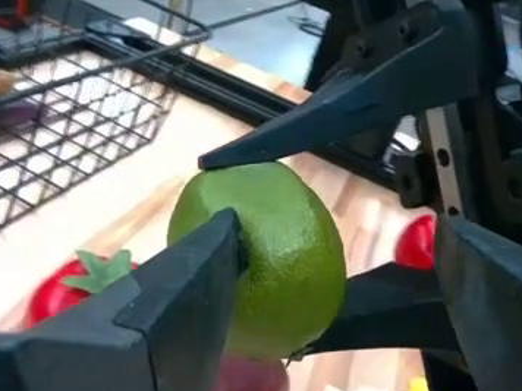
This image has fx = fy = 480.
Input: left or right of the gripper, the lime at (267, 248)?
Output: left
